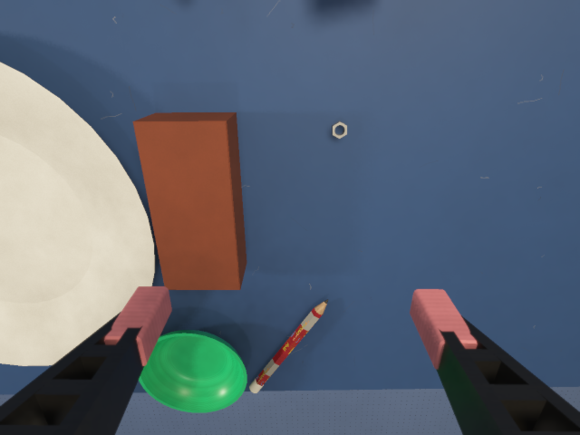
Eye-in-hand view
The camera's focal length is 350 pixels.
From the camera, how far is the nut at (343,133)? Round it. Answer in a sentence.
The nut at (343,133) lies at roughly 23 cm from the camera.
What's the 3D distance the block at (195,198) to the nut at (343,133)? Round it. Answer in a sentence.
The Euclidean distance from the block at (195,198) to the nut at (343,133) measures 11 cm.
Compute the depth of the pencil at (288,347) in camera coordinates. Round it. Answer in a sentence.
Along the camera's viewing axis, the pencil at (288,347) is 30 cm out.
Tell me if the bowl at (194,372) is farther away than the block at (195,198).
Yes.
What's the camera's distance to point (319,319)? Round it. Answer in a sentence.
The range from the camera to point (319,319) is 30 cm.
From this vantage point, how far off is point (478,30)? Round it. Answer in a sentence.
The camera is separated from point (478,30) by 21 cm.
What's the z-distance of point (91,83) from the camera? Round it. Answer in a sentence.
The estimated depth of point (91,83) from the camera is 22 cm.
